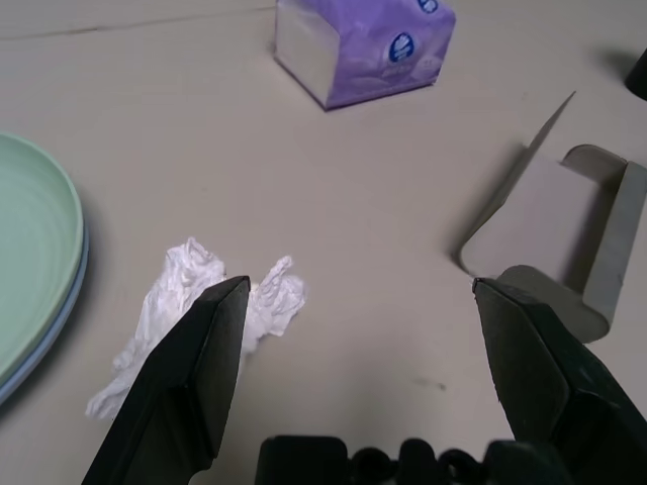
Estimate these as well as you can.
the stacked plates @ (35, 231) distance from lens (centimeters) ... 19.0
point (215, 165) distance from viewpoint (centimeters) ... 25.9
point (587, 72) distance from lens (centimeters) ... 41.3
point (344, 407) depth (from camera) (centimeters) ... 17.5
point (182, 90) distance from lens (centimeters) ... 30.6
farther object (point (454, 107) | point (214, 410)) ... point (454, 107)
